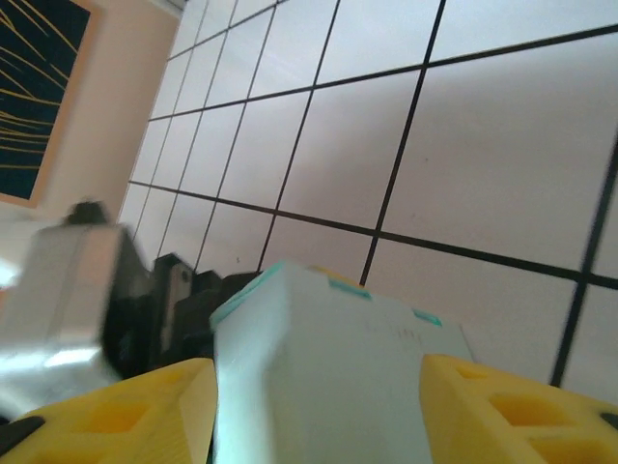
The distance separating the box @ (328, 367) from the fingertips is 0.4 inches.
